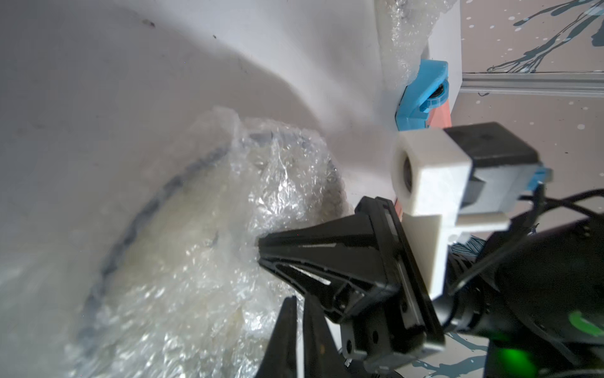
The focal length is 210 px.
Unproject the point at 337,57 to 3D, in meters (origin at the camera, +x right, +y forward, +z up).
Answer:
(0.031, 0.183, 0.106)

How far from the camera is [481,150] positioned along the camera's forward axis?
0.282 feet

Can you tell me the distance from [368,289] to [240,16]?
158 mm

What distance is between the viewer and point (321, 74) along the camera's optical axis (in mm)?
173

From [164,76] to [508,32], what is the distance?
2.415 feet

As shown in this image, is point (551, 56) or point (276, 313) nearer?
point (276, 313)

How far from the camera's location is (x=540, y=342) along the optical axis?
5.87 inches

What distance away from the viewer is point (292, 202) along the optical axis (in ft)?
0.503

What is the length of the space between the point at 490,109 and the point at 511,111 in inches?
1.93

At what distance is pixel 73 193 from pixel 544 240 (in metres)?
0.246

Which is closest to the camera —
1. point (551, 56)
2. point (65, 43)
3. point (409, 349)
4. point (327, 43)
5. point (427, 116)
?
point (65, 43)

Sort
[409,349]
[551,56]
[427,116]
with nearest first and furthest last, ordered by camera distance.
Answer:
[409,349]
[427,116]
[551,56]

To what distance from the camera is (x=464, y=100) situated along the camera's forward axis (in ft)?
2.318

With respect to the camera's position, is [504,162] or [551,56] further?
[551,56]

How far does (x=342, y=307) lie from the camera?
14.4cm

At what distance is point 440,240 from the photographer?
0.104 meters

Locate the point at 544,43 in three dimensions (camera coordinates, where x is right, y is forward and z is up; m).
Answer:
(0.567, 0.500, 0.318)

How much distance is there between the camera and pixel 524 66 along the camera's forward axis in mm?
580

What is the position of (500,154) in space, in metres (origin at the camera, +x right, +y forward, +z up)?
(0.077, 0.083, 0.012)

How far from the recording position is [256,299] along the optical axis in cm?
14.8

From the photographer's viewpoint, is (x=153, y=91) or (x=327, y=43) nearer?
(x=153, y=91)

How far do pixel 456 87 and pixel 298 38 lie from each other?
0.648 meters

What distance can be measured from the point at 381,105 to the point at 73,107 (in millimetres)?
286
